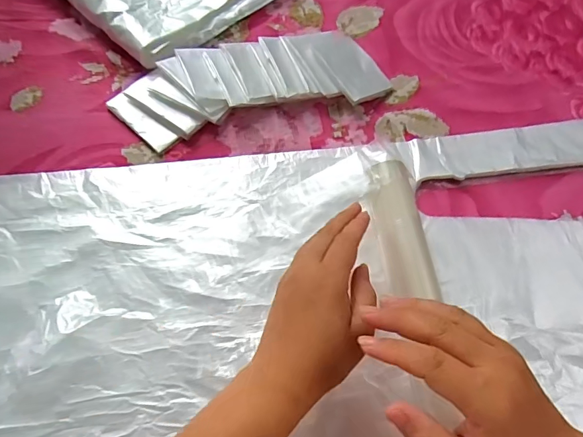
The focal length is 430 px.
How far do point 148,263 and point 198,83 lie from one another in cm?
19.0

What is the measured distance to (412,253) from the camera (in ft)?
1.156

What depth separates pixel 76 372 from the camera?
13.26 inches

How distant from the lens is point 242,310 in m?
0.361

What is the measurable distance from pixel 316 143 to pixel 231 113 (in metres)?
0.095

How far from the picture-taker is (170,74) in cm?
44.7

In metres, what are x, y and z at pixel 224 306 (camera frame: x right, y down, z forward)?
(-0.056, 0.074, 0.362)

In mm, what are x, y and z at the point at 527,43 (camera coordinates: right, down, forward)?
(284, -211, 499)

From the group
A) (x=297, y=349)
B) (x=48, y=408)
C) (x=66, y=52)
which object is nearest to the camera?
(x=297, y=349)

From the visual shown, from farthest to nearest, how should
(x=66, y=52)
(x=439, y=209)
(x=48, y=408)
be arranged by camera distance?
(x=66, y=52) → (x=439, y=209) → (x=48, y=408)

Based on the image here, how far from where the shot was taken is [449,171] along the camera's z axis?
41.9cm

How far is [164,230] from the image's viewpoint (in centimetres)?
39.1

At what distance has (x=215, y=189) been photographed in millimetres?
409

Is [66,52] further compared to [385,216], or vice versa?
[66,52]

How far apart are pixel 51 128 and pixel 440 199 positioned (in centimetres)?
39.7

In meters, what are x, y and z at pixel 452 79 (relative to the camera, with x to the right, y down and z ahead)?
(0.183, -0.158, 0.474)

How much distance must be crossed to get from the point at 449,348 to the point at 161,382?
226 mm

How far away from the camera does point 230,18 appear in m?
0.494

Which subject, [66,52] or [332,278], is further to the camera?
[66,52]

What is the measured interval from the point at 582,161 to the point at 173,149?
41.7 cm

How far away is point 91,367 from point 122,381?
2.6 cm

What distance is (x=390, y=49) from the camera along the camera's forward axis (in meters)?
0.494

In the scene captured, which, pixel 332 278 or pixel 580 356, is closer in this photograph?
pixel 332 278
